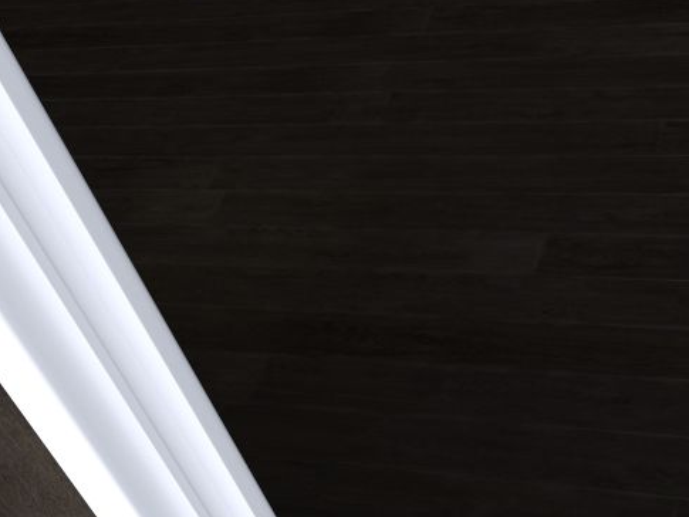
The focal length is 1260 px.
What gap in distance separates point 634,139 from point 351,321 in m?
0.68

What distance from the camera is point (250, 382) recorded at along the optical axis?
2335mm

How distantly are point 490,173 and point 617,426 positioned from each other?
2.30 feet

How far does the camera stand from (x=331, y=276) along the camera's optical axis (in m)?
2.47

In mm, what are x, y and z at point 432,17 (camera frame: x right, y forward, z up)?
(213, 3009, 583)

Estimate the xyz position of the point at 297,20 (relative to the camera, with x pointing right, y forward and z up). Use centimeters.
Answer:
(-12, 318, 61)

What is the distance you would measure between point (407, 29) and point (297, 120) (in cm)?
37

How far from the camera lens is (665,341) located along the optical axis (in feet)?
6.91

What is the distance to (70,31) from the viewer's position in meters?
3.49

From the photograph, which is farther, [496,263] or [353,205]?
[353,205]

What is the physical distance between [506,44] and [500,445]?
1.12 m

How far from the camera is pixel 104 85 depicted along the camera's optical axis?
10.6 feet

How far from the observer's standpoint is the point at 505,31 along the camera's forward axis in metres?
2.88

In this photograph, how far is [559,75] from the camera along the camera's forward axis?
2704 mm

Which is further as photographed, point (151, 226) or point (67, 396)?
point (151, 226)

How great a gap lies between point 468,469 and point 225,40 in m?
1.55

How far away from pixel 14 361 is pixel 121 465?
0.12 feet

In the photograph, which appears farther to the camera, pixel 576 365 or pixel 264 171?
pixel 264 171

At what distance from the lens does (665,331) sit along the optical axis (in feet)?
6.95

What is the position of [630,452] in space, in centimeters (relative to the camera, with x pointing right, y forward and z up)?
(45, 198, -30)

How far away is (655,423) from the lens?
6.56 ft

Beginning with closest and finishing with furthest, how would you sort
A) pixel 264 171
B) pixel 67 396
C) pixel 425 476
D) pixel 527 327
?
pixel 67 396, pixel 425 476, pixel 527 327, pixel 264 171

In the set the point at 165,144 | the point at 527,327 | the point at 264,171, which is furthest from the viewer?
the point at 165,144
